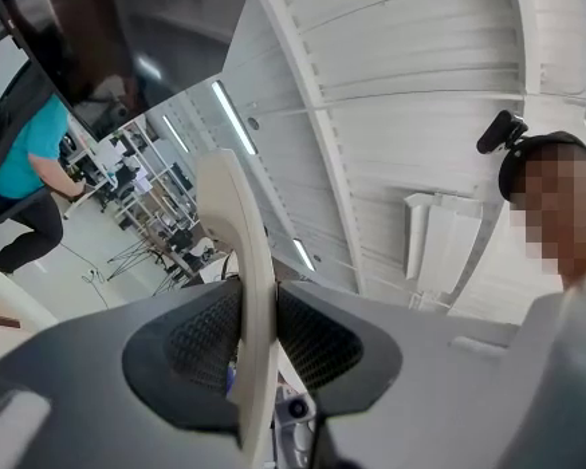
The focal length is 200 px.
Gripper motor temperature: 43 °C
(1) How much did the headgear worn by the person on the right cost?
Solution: The photo can't tell us what it cost.
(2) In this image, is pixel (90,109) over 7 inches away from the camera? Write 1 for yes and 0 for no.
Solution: 1
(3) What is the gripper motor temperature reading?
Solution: The gripper motor temperature reads 43 °C.
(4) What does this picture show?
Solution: It shows a tilted view from a gripper with dark textured pads in an indoor workspace, with a pale curved object in the middle and people at the left and right edges.
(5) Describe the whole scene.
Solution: The camera looks up at an angle past two dark gripper pads and a cream-coloured curved object towards a white ceiling with beams and long lights. A person in a turquoise top is on the left, and someone with a blurred face and a device strapped to their head is on the right. Cluttered shelves or desks stand in the background.
